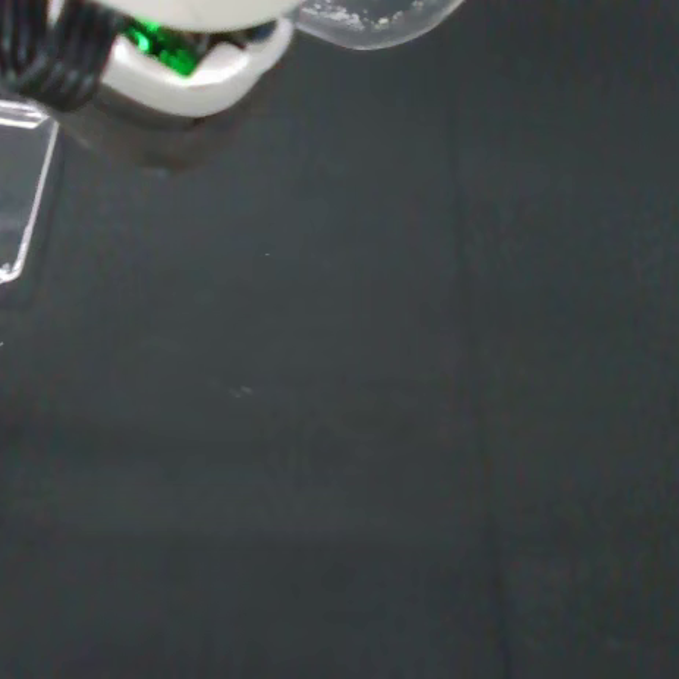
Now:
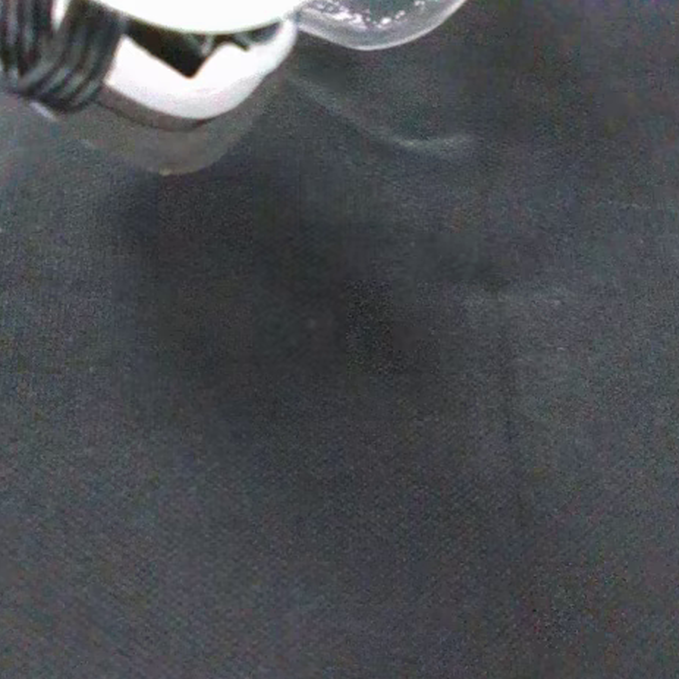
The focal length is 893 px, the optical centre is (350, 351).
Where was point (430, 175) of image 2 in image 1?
[464, 341]
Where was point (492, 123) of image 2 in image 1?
[486, 323]
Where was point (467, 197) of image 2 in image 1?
[477, 349]
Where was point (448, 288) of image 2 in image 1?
[470, 382]
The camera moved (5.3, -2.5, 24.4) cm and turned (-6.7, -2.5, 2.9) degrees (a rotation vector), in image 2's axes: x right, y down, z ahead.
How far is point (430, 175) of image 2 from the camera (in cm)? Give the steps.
Same point in image 1: (464, 341)
Lens distortion: small
With the camera's turn undone = (464, 341) rotated by (6.7, 2.5, -2.9) degrees = (502, 229)
Parallax in x = 502 - 430 = 72 px
Pixels from centre = 502 - 350 = 152 px
Depth = (focal length · move right - pixels from centre · move ahead) / parallax = (893 · 5.3 - 152 · 24.4) / 72 = (4732.9 - 3708.8) / 72 = 1024.1 / 72 = 14.2 cm
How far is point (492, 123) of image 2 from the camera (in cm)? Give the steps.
Same point in image 1: (486, 323)
Lens distortion: small
With the camera's turn undone = (486, 323) rotated by (6.7, 2.5, -2.9) degrees = (524, 209)
Parallax in y = 209 - 123 = 86 px
Pixels from centre = 209 - 351 = -142 px
Depth = (focal length · move down - pixels from centre · move ahead) / parallax = (893 · (-2.5) - (-142) · 24.4) / 86 = (-2232.5 - (-3464.8)) / 86 = 1232.3 / 86 = 14.3 cm
